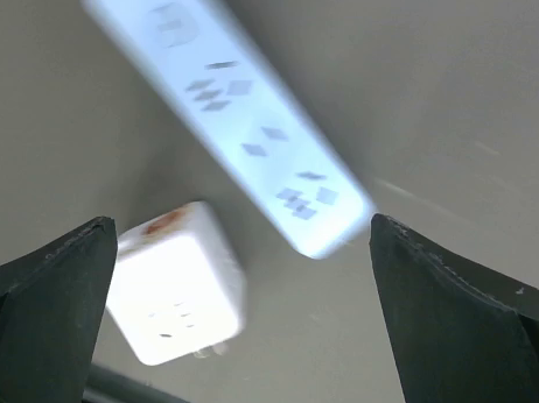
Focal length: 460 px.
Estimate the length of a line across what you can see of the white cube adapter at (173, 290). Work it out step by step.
Real span ≈ 7.5 cm
Endpoints: (114, 318), (238, 262)
Span in the image = √((238 − 114)² + (318 − 262)²) = 136 px
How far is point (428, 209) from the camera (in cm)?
25.8
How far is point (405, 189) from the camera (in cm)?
25.6
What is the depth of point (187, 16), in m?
0.212
